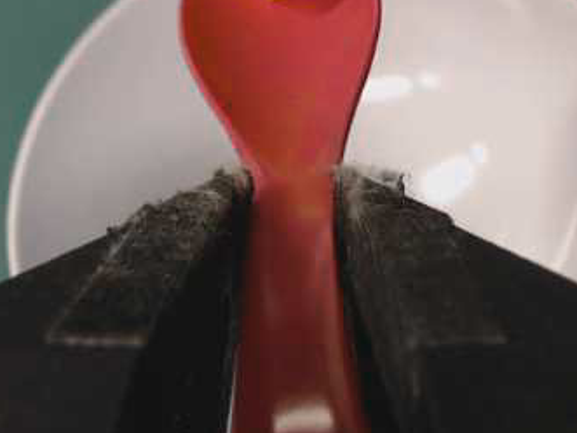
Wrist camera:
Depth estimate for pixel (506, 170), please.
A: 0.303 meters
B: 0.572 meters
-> A
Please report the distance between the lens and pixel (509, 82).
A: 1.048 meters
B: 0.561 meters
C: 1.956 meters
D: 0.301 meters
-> D
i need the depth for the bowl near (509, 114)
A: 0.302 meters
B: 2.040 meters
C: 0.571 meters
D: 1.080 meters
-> A
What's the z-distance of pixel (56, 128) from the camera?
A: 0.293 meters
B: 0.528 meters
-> A
